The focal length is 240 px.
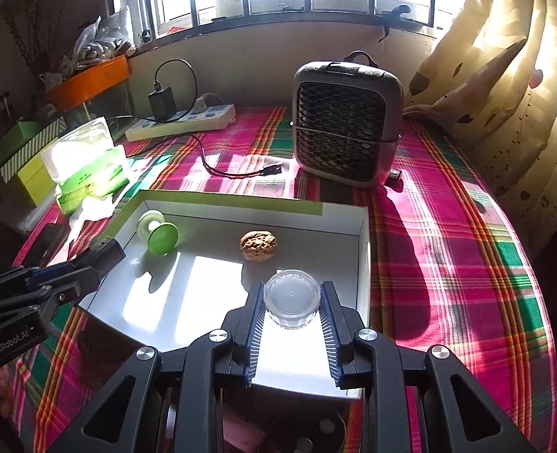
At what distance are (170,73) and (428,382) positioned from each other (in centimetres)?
72.7

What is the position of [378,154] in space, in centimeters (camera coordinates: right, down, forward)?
(9.6, -7.0, 21.6)

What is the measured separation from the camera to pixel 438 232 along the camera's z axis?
21.1 centimetres

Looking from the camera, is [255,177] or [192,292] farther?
[255,177]

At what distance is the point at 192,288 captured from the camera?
19.1cm

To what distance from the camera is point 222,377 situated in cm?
6.4

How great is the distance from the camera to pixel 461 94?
11.88 inches

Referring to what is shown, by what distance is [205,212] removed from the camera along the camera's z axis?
0.240 m

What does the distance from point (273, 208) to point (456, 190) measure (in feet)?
0.804

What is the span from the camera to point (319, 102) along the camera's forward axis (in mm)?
218

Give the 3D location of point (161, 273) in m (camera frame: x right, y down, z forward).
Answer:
(-0.108, 0.043, 0.203)

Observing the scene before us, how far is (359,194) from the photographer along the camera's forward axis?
254 millimetres

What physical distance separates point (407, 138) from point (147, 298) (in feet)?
1.438

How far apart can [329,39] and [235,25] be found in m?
0.219

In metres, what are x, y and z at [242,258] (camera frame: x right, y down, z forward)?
(-0.031, 0.028, 0.209)

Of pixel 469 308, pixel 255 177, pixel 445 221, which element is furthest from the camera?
pixel 255 177

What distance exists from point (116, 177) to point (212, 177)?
0.158m

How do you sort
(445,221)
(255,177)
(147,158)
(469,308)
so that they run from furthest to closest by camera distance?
(147,158) → (255,177) → (445,221) → (469,308)

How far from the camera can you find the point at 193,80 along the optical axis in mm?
518

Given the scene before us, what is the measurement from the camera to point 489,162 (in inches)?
17.00

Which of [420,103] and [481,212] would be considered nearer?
[481,212]

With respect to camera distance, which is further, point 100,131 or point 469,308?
point 100,131

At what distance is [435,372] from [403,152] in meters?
0.350
